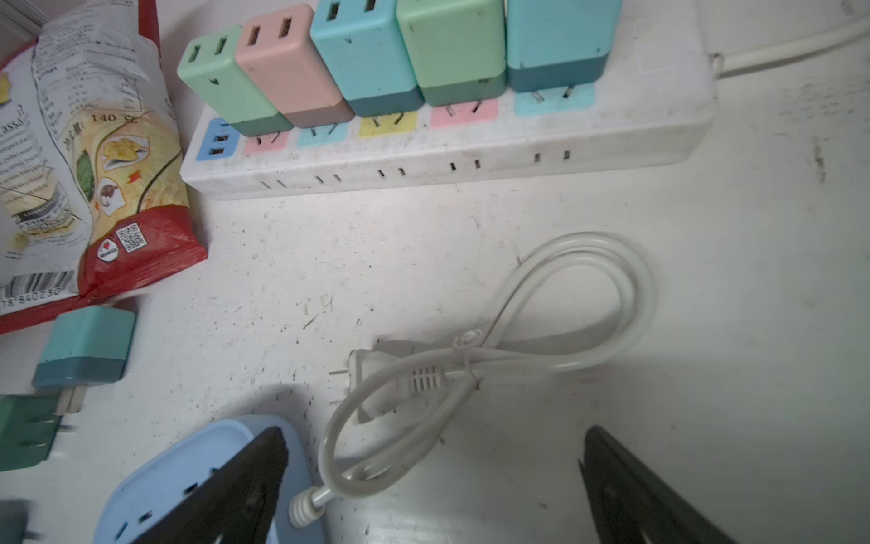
Query: Would sliding the teal cube-shaped plastic plug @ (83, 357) rightward in the image start closing the horizontal gap to the power strip?
Result: Yes.
Query: To make space for a caption beside the teal cube-shaped plastic plug, away from the power strip, should the image be padded on the left or right edge?
Result: Left.
